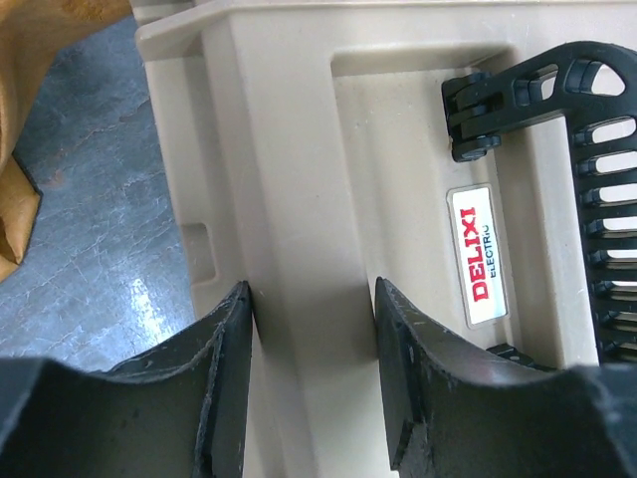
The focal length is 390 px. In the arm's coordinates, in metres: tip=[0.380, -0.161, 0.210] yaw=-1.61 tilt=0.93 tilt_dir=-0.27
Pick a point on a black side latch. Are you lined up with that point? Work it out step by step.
Black side latch: pixel (488, 107)
Going straight down, the gripper lands at: (319, 291)
Gap right in the image ≈ 0.063 m
Gap up in the image ≈ 0.073 m
Image right, in the arm's axes = (cos(yaw), sin(yaw)) = (cos(-1.61), sin(-1.61)) = (-0.039, -0.999)
Image up, in the arm's axes = (-sin(yaw), cos(yaw)) = (0.999, -0.039)
Move = gap right × image right + gap up × image up = 0.063 × (-0.039, -0.999) + 0.073 × (0.999, -0.039) = (0.070, -0.066) m
New position = tip + move = (0.380, -0.161) + (0.070, -0.066) = (0.450, -0.227) m
Length of the move = √(0.070² + (-0.066)²) = 0.096 m
Lined up (within 0.02 m)? 0.096 ≥ 0.02, so no
